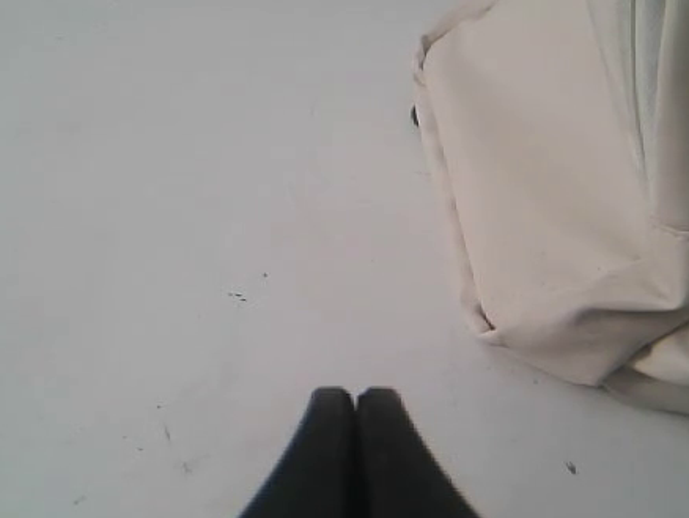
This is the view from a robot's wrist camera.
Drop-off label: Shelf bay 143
Work out whether the spot at column 148, row 112 or the spot at column 600, row 342 is the more distant one. spot at column 148, row 112
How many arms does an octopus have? An octopus has eight arms.
Quick one: depth of the spot at column 77, row 13? Measure in mm. No need to be exact. Digits only. 534
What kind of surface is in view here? It is a plain, pale surface with a few small dark marks and scuffs.
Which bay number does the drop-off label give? The label gives shelf bay 143.
Please give distance of the spot at column 77, row 13 from the spot @ column 630, row 177. Measure in mm. No need to be exact. Digits only. 426
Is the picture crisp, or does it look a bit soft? It looks a bit soft, with low contrast and muted lighting.
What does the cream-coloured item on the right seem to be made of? It seems to be made of fabric.
Which is nearer in depth, the spot at column 92, row 137 or the spot @ column 630, row 177? spot @ column 630, row 177
